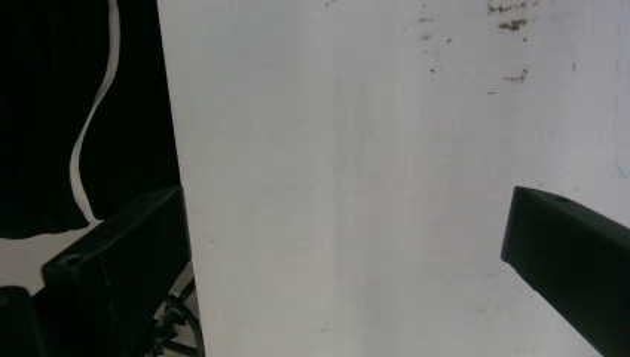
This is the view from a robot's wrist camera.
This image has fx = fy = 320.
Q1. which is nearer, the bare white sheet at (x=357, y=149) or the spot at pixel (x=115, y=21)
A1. bare white sheet at (x=357, y=149)

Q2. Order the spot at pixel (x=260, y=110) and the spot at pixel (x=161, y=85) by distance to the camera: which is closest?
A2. spot at pixel (x=260, y=110)

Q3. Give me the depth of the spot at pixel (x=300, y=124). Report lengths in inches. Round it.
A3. 9

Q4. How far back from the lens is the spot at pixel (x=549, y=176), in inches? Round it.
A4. 9

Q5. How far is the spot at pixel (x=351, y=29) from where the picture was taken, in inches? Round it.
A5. 9

